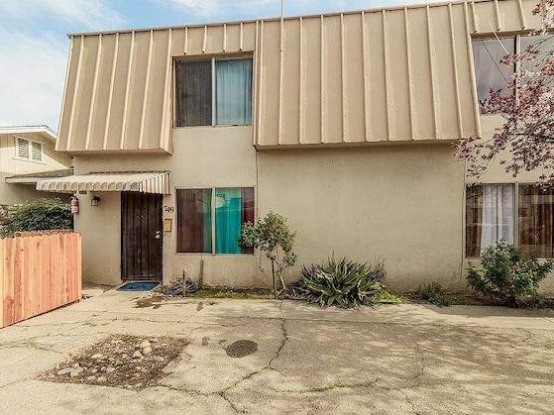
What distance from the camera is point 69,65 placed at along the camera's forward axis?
25.5ft

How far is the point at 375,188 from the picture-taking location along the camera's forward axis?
7.08 metres

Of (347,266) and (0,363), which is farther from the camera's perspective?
(347,266)

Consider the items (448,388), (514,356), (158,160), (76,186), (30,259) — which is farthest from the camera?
(158,160)

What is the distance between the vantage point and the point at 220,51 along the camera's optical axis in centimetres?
743

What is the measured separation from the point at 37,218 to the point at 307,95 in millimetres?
8522

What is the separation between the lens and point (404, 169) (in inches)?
275

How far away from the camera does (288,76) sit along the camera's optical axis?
280 inches

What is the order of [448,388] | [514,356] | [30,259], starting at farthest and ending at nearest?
[30,259], [514,356], [448,388]

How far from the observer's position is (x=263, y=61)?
23.8 feet

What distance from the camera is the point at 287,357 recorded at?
12.8 feet

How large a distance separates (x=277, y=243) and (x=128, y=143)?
4429 mm

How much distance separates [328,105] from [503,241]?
491 centimetres

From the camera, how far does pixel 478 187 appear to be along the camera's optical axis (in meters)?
6.86

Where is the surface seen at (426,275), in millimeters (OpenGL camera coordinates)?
(3521, -1608, -6901)

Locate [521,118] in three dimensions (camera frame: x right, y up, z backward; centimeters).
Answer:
(371, 135, -444)

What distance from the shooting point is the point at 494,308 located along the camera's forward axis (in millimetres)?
5838

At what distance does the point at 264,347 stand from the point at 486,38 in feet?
27.0

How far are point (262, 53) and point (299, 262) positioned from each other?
207 inches

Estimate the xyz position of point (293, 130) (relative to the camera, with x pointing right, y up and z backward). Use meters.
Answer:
(0.39, 1.79, -6.81)

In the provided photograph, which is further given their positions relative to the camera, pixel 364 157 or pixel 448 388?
pixel 364 157

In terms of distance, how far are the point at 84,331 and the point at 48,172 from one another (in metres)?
11.2
